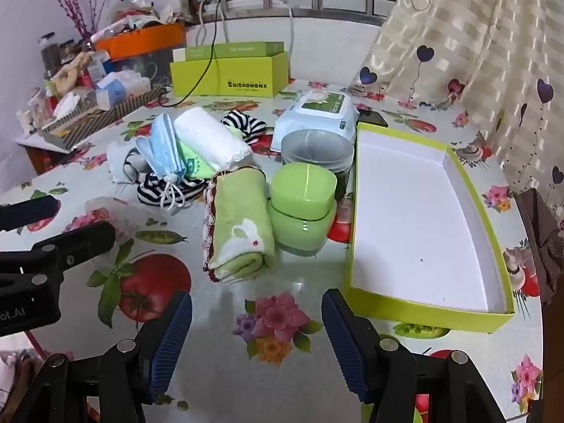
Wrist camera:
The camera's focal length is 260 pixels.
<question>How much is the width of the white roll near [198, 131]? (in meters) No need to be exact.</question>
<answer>0.04 m</answer>
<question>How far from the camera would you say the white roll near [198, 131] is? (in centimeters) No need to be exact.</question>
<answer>26 cm</answer>
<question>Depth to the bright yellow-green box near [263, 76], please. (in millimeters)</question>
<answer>489 mm</answer>
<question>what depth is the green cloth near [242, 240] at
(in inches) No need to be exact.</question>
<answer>7 in</answer>
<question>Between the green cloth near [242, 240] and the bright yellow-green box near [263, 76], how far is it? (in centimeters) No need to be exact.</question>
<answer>46 cm</answer>
